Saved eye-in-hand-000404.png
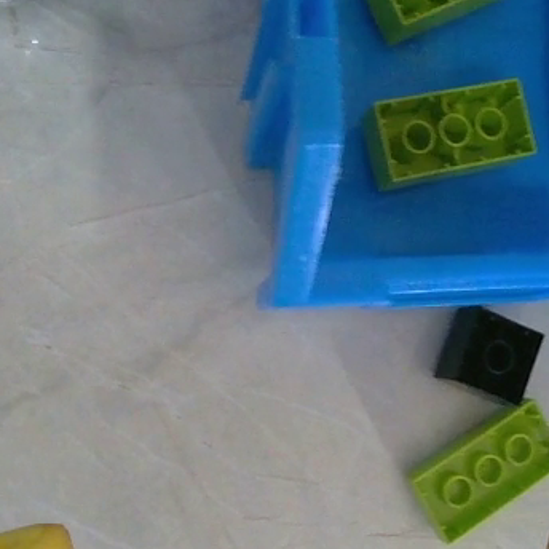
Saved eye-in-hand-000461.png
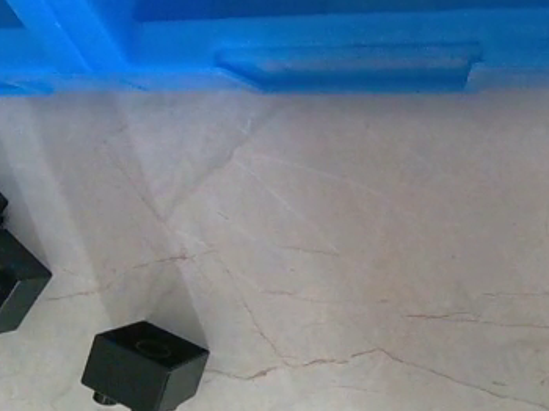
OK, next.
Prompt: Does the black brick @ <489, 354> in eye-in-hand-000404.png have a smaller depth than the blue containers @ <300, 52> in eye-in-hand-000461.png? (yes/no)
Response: No

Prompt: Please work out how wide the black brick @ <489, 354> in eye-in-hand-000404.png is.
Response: Approx. 0.036 meters

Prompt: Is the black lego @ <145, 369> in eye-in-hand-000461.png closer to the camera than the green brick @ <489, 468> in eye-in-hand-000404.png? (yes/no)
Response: Yes

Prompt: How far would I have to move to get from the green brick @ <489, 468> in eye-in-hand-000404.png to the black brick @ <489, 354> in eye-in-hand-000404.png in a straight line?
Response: Approx. 0.050 meters

